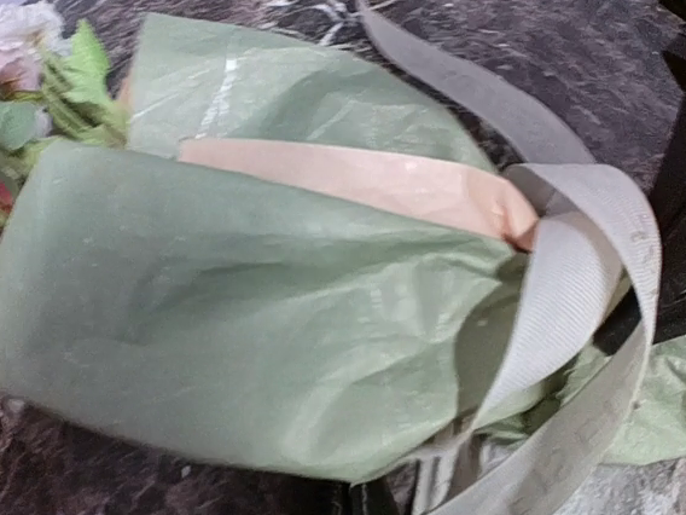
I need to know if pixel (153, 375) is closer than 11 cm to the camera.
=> Yes.
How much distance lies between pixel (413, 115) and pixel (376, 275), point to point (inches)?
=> 1.6 in.
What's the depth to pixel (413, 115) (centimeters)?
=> 9.5 cm.
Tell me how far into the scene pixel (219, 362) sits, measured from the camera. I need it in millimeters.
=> 76 mm.
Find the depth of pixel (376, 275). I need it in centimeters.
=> 8.0 cm.
